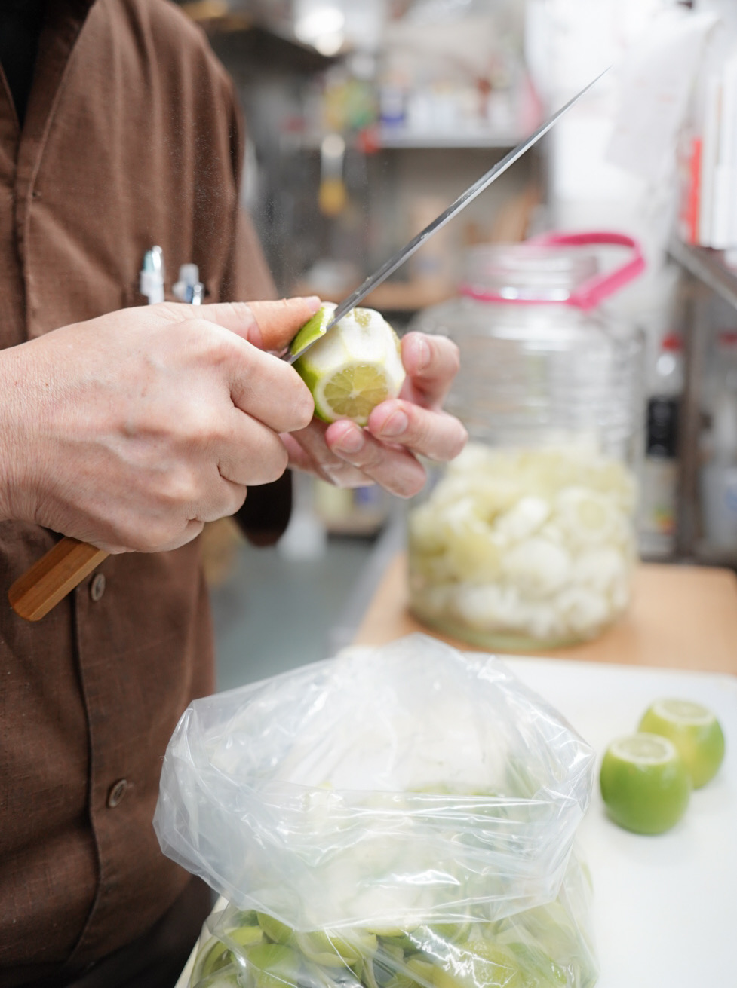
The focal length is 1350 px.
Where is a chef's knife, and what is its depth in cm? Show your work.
Position in the image: (87, 558)
Endpoints: (18, 612), (606, 68)
Apparent span = sqrt((606 - 18)^2 + (612 - 68)^2) = 801 px
Physical span: about 37.1 cm
Depth = focal length * physical span / apparent span = 1350 * 37.1 / 801 = 62.5 cm
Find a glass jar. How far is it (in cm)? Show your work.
Position in the image: (532, 451)
Endpoints: (511, 649), (556, 237)
Apparent span = sqrt((556 - 511)^2 + (649 - 237)^2) = 414 px
Physical span: about 31.1 cm
Depth = focal length * physical span / apparent span = 1350 * 31.1 / 414 = 101.4 cm
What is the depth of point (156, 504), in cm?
61.2
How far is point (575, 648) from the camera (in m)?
1.005
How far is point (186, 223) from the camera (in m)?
0.648
